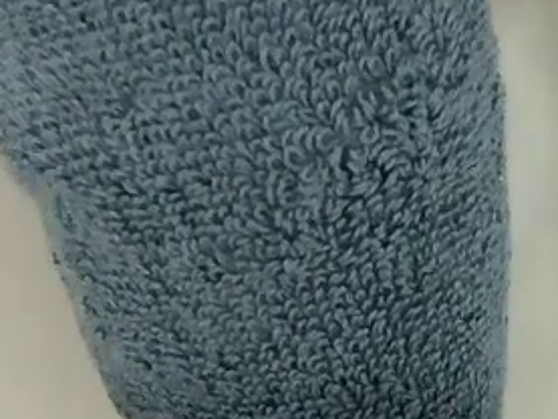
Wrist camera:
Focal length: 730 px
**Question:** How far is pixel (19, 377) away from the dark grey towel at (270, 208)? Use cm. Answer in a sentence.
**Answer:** The actual distance between pixel (19, 377) and the dark grey towel at (270, 208) is close to 11.5 cm.

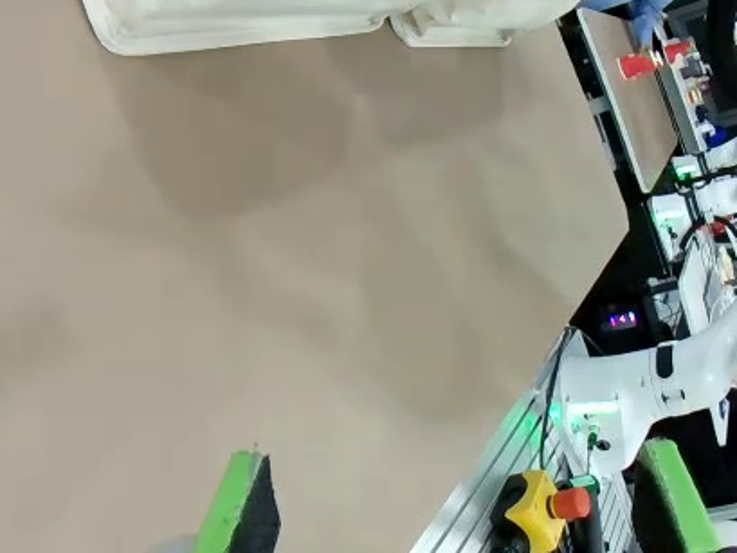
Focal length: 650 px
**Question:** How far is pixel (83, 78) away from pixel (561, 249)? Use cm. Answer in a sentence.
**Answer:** The actual distance between pixel (83, 78) and pixel (561, 249) is close to 56.5 cm.

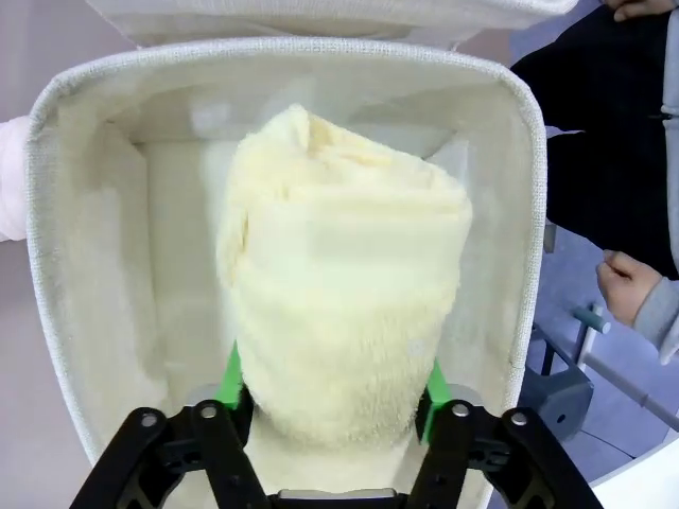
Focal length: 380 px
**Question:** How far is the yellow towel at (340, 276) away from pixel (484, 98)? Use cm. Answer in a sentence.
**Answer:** The actual distance between the yellow towel at (340, 276) and pixel (484, 98) is close to 12.3 cm.

